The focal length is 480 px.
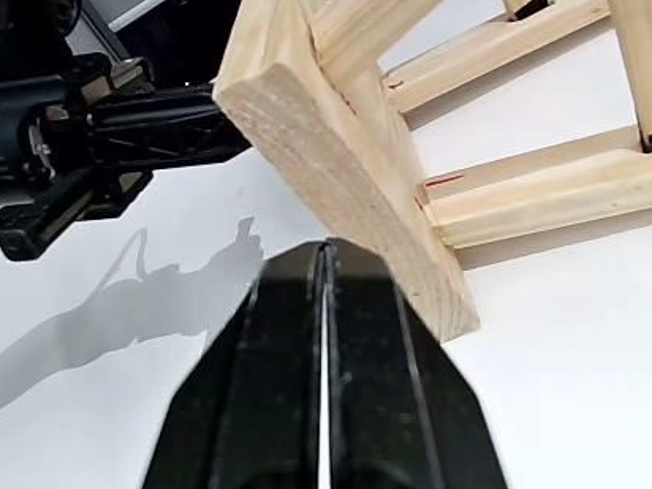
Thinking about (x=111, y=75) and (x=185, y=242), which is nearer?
(x=111, y=75)

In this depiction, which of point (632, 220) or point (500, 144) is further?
point (500, 144)

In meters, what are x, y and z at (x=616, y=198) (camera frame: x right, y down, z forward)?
(0.118, -0.019, 0.196)

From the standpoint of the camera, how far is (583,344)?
18.5cm

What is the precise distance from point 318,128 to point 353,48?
1.28 inches

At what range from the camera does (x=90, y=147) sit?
7.63 inches

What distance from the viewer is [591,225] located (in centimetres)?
21.8

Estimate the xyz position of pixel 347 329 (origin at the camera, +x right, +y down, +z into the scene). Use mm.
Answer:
(3, 12, 69)

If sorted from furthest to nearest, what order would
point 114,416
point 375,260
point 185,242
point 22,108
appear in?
point 185,242 → point 114,416 → point 22,108 → point 375,260

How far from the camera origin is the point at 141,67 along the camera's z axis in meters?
0.24

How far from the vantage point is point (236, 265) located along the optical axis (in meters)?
0.32

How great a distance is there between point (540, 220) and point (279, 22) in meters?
0.14

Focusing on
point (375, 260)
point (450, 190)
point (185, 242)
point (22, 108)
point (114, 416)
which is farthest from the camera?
point (185, 242)

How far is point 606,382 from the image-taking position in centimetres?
17.3

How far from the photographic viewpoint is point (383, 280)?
0.253 ft

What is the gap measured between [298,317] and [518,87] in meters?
0.30

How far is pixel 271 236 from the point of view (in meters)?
0.33

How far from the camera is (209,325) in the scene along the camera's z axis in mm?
293

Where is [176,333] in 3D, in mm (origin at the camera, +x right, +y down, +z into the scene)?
(-93, 55, 301)

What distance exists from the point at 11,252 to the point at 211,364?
137 millimetres

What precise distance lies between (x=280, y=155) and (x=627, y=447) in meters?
0.14

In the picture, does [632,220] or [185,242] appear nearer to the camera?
[632,220]

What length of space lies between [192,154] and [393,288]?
0.456ft
